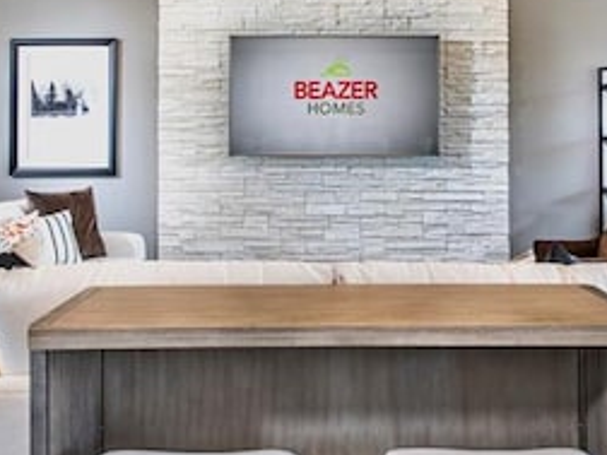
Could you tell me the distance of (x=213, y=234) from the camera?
585 centimetres

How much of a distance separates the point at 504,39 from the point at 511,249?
1584mm

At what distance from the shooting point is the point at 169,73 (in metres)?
5.71

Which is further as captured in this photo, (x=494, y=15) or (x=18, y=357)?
(x=494, y=15)

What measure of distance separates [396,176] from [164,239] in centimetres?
177

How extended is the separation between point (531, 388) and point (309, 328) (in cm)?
75

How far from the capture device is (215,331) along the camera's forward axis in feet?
5.30

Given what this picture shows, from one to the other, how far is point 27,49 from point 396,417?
4855 millimetres

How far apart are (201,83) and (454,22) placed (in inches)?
75.4

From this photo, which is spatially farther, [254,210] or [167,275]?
[254,210]

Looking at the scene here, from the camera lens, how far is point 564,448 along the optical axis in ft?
6.39

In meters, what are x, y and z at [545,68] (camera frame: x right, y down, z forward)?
(1.85, -1.22, 5.86)

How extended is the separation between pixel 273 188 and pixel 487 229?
5.25 feet

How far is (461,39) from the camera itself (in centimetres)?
562

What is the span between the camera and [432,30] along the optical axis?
5.62m

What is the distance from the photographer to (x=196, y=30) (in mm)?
5683

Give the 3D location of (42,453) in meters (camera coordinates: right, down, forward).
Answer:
(-0.53, 0.45, 1.68)

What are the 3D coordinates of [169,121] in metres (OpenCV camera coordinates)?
(-0.98, -0.80, 5.76)

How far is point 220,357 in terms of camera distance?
6.76 feet

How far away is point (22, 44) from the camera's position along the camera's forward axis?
5.91 m
